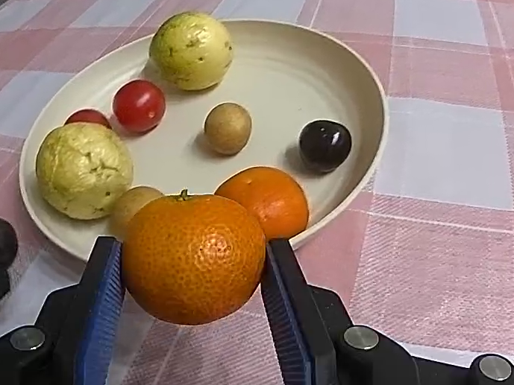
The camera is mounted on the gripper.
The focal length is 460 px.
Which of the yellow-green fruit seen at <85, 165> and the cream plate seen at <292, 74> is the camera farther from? The cream plate
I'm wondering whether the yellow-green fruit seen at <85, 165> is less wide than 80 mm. Yep
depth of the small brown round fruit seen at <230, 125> 225 mm
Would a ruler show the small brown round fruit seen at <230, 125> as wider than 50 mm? Nope
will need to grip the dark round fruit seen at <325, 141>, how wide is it 25 mm
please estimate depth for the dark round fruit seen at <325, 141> 202 mm
